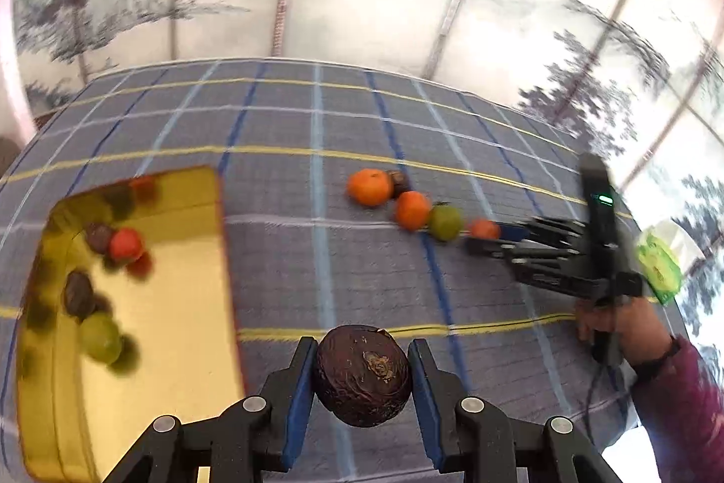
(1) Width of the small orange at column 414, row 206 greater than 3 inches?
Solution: No
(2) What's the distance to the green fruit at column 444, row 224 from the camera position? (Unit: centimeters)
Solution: 28 centimeters
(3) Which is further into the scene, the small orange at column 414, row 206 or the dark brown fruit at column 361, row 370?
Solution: The small orange
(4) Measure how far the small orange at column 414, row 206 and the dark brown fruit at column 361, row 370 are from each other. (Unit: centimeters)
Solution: 21 centimeters
